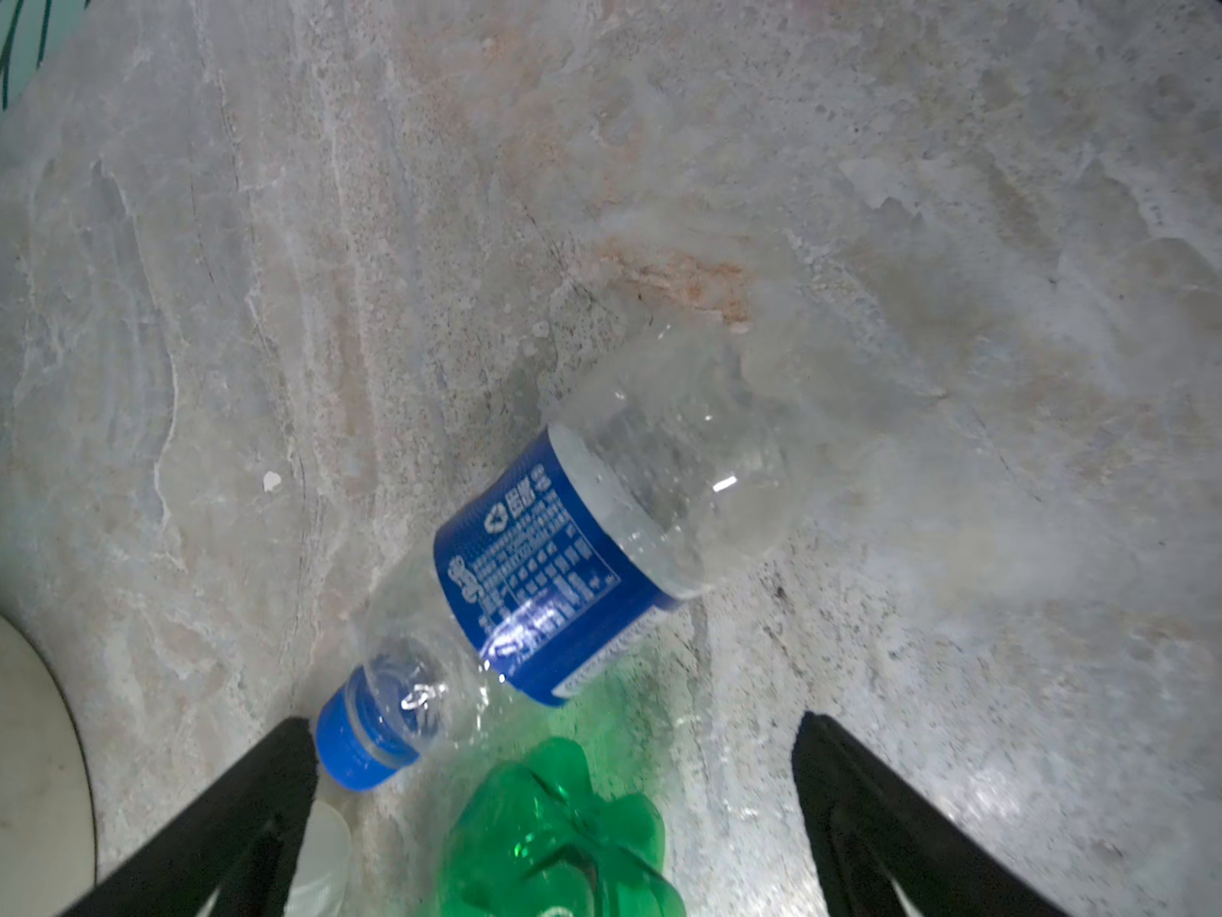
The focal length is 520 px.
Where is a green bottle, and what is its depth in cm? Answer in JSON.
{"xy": [550, 851], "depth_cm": 12.3}
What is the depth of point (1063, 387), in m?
0.141
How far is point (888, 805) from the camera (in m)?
0.071
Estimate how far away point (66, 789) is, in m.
0.210
